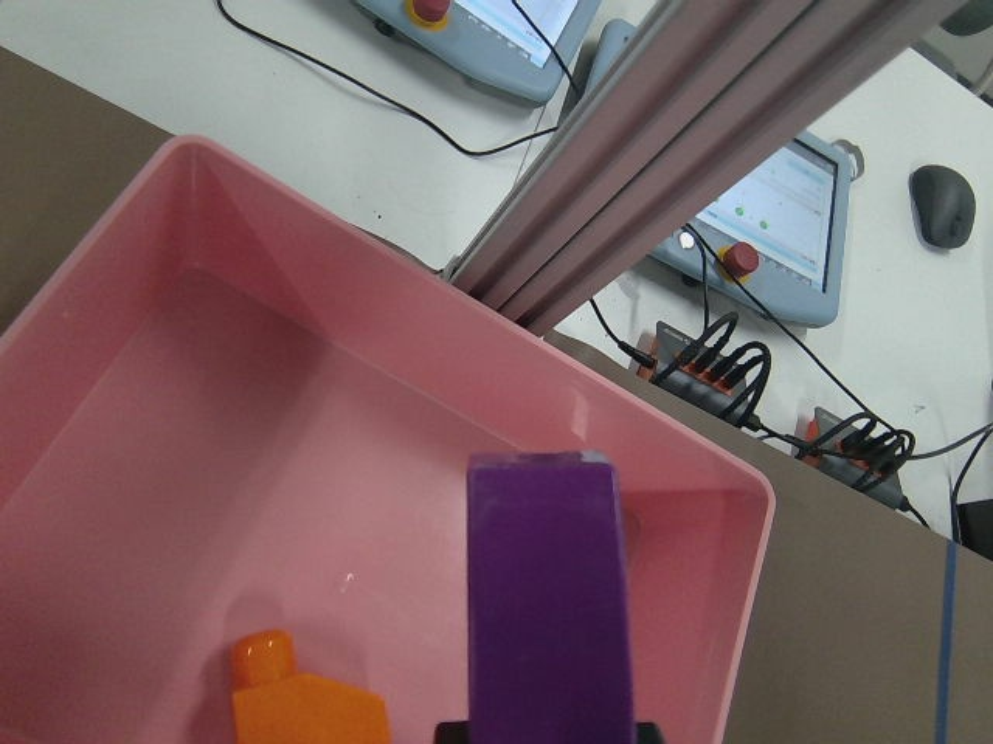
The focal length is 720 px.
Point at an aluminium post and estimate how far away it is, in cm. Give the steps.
Location: (683, 141)
Opposite edges: (629, 44), (737, 180)
Span in pixels = sqrt((737 - 629)**2 + (180 - 44)**2) = 174 px
Actual span ~ 6.4 cm
Depth = focal length * actual span / span in pixels = 720 * 6.4 / 174 = 26.5 cm
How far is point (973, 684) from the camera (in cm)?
51.1
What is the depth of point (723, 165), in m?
0.265
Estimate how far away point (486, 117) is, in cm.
63.3
